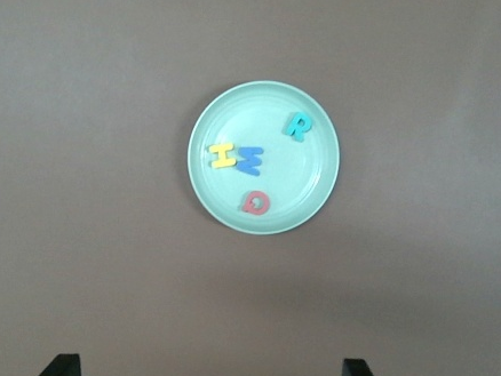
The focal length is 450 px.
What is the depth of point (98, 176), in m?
0.593
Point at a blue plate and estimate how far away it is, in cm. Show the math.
Pixel: (263, 145)
Endpoints: (263, 81), (263, 233)
Span in pixels = 233 - 81 = 152 px
Real span ≈ 20.0 cm
Depth = focal length · real span / span in pixels = 450 · 20.0 / 152 = 59.2 cm
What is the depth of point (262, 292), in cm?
63.3
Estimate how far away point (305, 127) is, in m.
0.594
